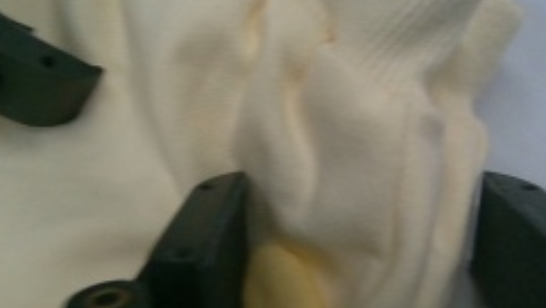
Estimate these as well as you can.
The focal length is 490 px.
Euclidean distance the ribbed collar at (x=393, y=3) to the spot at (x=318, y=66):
0.7 inches
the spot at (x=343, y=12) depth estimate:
3.9 inches
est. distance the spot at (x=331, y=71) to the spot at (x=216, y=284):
1.8 inches
